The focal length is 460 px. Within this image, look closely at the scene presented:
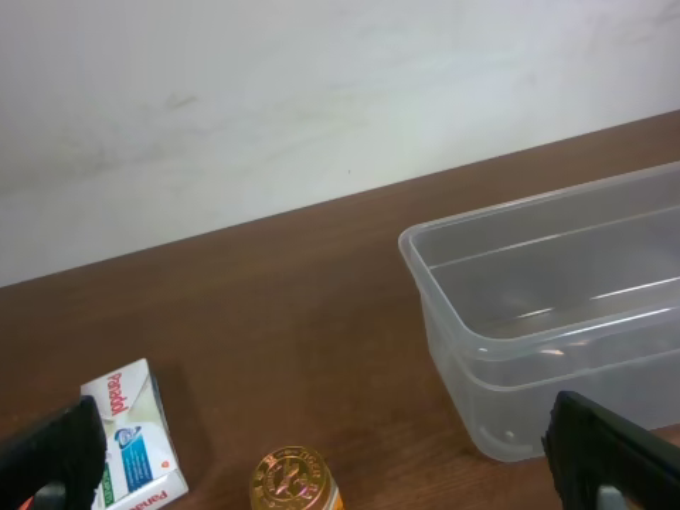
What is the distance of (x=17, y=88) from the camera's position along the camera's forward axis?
50.4cm

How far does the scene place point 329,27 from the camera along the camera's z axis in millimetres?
542

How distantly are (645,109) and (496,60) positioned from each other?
0.256 m

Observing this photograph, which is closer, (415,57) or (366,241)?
(366,241)

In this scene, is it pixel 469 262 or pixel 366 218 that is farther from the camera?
pixel 366 218

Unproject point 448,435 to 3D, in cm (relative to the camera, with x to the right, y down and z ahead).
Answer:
(6.6, 11.1, 28.4)

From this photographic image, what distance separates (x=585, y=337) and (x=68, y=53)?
568mm

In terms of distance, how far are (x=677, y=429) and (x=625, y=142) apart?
1.574 feet

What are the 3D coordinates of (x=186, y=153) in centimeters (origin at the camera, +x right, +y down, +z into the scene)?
(-19.4, -12.7, 57.4)

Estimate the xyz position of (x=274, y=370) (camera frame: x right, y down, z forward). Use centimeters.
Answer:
(-5.2, 9.1, 36.3)

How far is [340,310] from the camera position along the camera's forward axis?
0.414 meters

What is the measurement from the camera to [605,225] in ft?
1.084

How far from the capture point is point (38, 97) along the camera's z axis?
51.2 centimetres

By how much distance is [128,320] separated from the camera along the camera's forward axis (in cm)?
46.6

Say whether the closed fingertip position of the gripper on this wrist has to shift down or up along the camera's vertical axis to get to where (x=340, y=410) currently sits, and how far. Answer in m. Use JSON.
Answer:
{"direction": "down", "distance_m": 0.073}

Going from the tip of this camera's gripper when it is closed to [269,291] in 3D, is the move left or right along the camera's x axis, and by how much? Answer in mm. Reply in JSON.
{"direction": "left", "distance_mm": 68}

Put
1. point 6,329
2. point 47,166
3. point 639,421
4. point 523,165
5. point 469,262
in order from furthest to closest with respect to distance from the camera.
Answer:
point 523,165 → point 47,166 → point 6,329 → point 469,262 → point 639,421

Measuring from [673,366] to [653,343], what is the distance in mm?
25

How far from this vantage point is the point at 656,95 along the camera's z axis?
666mm

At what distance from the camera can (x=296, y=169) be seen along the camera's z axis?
2.006 feet

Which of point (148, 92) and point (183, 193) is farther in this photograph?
point (183, 193)

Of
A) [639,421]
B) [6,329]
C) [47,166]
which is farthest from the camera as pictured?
[47,166]

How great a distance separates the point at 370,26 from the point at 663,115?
0.459 m

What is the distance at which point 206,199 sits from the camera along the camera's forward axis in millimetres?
605

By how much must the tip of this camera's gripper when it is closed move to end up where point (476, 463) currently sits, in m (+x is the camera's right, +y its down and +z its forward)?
(0.081, 0.086, 0.169)

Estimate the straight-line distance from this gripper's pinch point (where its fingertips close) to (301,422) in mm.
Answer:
234

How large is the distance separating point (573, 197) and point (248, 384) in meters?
0.272
